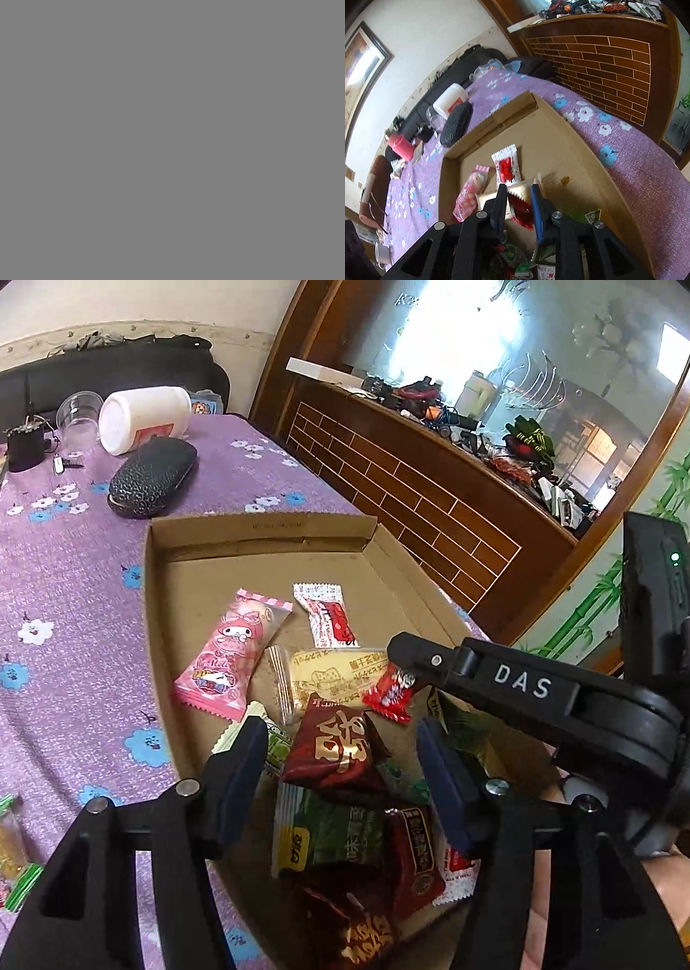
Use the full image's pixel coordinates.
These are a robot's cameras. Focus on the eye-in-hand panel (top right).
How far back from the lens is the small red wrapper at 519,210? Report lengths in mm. I'd estimate 111 mm.
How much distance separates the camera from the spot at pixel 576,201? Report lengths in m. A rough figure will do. Roughly 0.12 m.
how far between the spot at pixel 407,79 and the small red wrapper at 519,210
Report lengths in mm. approx 1792 mm
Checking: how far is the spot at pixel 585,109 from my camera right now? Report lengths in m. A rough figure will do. 0.17 m from the camera.
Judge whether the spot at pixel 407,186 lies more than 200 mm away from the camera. yes
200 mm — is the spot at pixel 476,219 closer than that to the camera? yes
